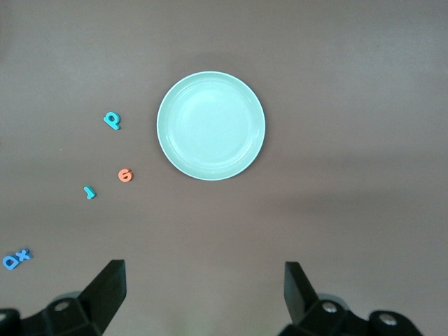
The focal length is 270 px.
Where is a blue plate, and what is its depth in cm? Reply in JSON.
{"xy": [211, 118], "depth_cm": 51.1}
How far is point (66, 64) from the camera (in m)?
0.495
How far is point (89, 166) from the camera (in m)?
0.541
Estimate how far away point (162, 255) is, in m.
0.585
